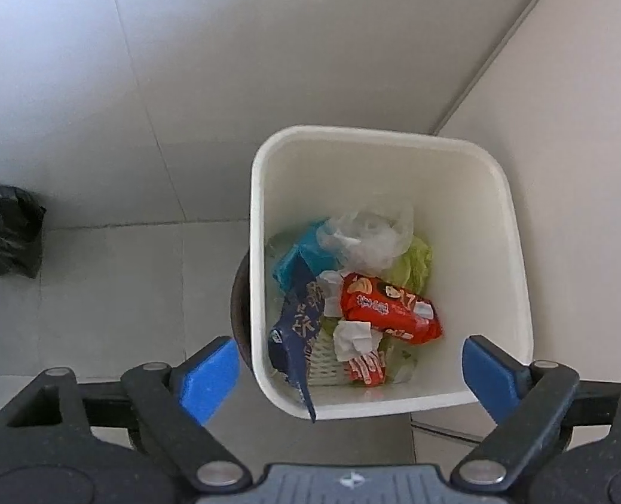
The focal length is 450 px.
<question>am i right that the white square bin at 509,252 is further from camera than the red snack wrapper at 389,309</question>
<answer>No.</answer>
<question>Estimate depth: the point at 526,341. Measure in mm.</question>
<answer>312 millimeters, roughly.</answer>
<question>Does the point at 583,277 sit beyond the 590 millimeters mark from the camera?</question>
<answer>No.</answer>
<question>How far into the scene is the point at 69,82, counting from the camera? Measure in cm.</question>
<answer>Looks like 39 centimeters.</answer>
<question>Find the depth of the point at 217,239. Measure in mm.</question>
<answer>Looks like 837 millimeters.</answer>
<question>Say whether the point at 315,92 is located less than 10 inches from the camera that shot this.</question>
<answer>No.</answer>
